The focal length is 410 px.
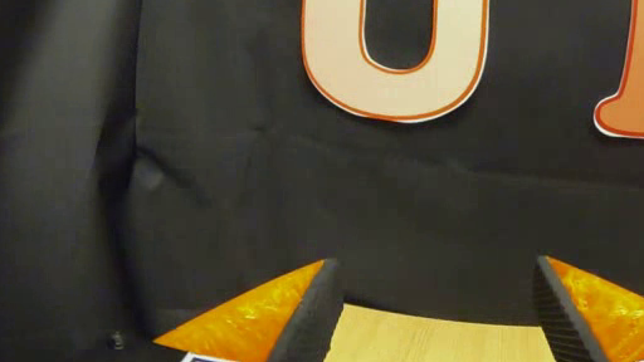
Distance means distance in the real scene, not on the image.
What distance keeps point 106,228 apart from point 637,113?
79.3 centimetres

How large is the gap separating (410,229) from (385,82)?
9.78 inches

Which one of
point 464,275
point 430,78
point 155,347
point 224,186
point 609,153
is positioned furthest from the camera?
point 224,186

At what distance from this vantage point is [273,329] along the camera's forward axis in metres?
0.115

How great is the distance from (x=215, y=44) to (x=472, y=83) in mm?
421

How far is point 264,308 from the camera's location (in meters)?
0.128

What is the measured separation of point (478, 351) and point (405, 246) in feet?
0.732

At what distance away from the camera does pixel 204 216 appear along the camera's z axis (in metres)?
0.702

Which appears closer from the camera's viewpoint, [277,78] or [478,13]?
[478,13]

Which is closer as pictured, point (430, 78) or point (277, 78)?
point (430, 78)

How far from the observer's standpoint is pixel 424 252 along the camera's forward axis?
59.4 centimetres

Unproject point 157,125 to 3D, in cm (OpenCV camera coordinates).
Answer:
(-28.2, -9.1, 63.9)

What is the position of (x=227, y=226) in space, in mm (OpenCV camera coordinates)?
(-174, 97, 715)

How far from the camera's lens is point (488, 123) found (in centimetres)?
47.2

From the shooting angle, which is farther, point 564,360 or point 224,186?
point 224,186

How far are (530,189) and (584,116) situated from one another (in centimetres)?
13.2

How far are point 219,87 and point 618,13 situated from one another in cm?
60.1

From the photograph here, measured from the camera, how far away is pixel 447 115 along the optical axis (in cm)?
49.7

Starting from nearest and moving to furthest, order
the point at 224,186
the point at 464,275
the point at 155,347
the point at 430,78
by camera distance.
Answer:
the point at 155,347, the point at 430,78, the point at 464,275, the point at 224,186

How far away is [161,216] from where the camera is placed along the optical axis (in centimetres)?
68.5

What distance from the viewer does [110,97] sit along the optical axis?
572 mm

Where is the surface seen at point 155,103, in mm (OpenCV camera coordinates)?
(-287, -129, 629)

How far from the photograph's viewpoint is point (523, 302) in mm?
558
